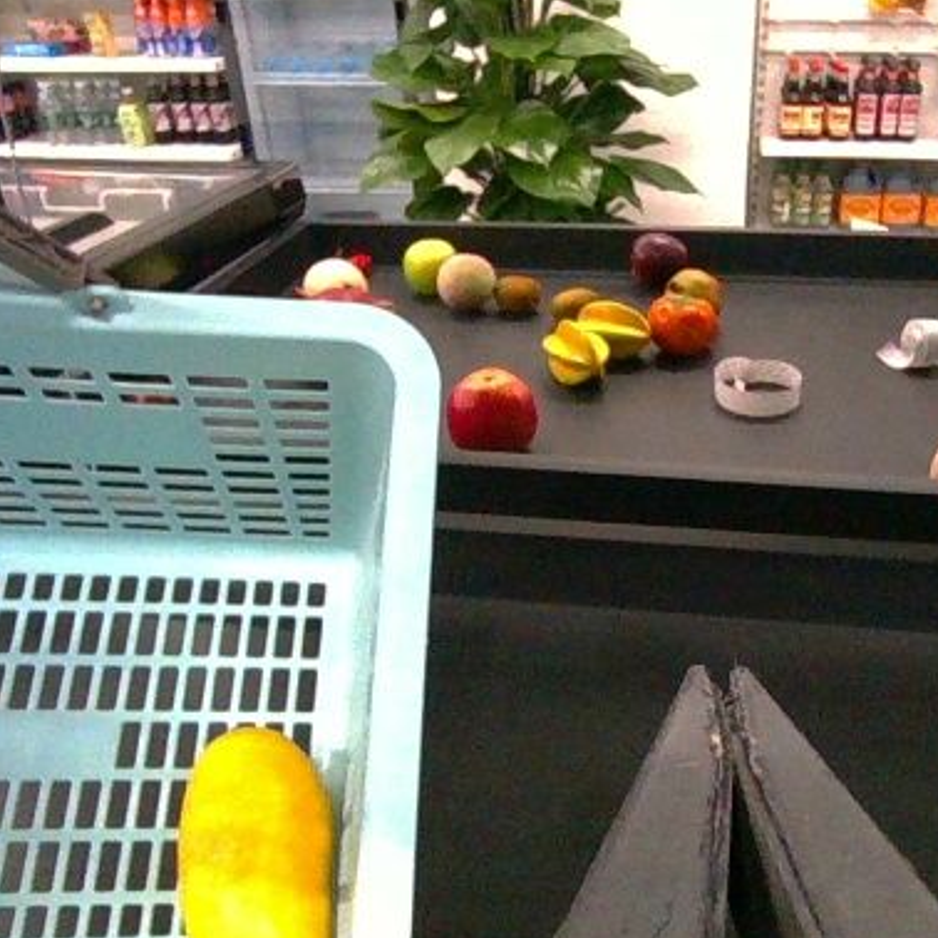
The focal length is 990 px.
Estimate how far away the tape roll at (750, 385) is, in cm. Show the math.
True span ≈ 9.5 cm
Opposite edges: (715, 388), (800, 388)
Apparent span = 800 - 715 = 85 px
Depth = focal length · true span / apparent span = 990 · 9.5 / 85 = 110.6 cm
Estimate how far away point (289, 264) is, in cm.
143.9
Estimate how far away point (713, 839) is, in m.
0.075
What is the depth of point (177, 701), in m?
0.485
